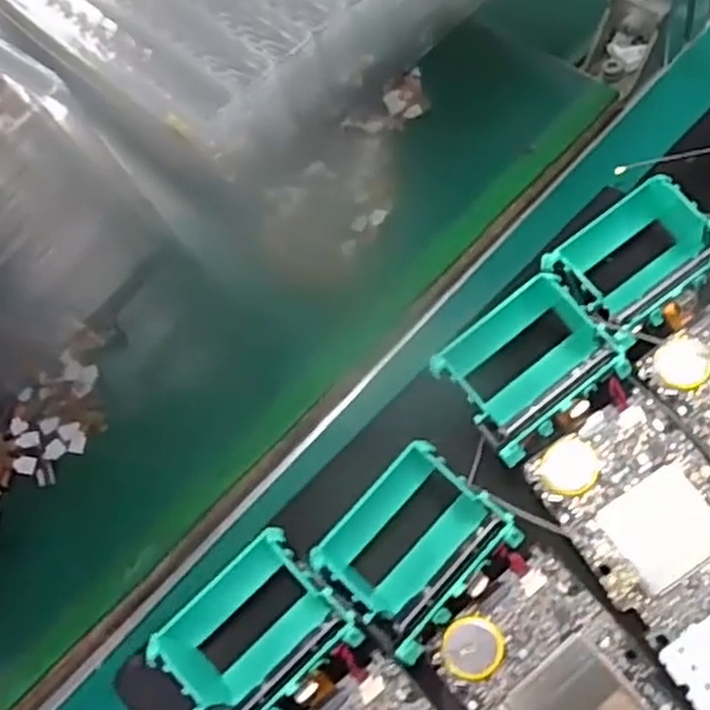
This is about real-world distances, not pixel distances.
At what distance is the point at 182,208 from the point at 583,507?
267mm

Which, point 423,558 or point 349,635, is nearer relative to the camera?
point 349,635

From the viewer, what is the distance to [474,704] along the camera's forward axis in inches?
11.61

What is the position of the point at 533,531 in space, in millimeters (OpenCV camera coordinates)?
(75, 74, 313)

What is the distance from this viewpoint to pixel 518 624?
0.30 metres

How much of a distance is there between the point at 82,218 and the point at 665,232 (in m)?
0.30

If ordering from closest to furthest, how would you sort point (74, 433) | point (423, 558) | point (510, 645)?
point (510, 645) → point (423, 558) → point (74, 433)

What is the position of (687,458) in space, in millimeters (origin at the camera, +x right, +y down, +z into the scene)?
(145, 45, 318)

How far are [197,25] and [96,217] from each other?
0.425 feet

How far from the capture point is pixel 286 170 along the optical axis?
1.490ft

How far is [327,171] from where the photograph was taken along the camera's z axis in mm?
453

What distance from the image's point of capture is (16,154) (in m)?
0.39

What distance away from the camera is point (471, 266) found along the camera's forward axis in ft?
1.37

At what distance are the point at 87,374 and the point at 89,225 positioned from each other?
78 millimetres

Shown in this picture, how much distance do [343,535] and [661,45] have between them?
329 millimetres

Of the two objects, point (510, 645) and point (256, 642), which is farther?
point (256, 642)

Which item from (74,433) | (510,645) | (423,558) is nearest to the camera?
(510,645)

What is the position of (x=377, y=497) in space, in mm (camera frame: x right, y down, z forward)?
(11, 62, 334)

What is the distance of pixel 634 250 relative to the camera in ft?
1.26

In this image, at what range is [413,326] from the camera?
1.321 feet

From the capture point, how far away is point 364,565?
0.34 meters

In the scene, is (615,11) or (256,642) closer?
(256,642)

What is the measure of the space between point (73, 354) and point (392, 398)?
6.86 inches
